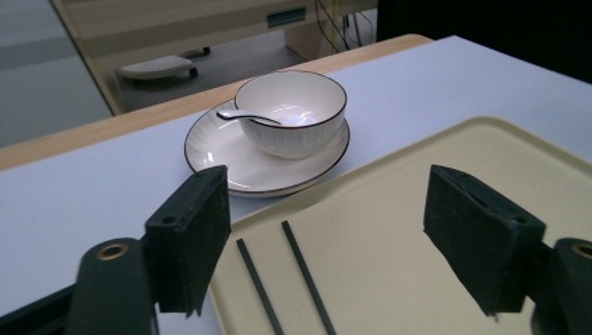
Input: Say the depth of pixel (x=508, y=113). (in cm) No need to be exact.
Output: Roughly 40 centimeters from the viewpoint.
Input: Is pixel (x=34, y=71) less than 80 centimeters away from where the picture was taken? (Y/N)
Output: N
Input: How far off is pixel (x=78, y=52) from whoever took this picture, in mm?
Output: Roughly 1141 millimeters.
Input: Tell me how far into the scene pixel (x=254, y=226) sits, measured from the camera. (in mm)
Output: The camera is 275 millimeters from pixel (x=254, y=226).
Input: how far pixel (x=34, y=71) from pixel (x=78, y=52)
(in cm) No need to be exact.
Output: Approximately 16 centimeters.
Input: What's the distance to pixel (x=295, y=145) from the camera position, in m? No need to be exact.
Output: The depth is 0.29 meters.
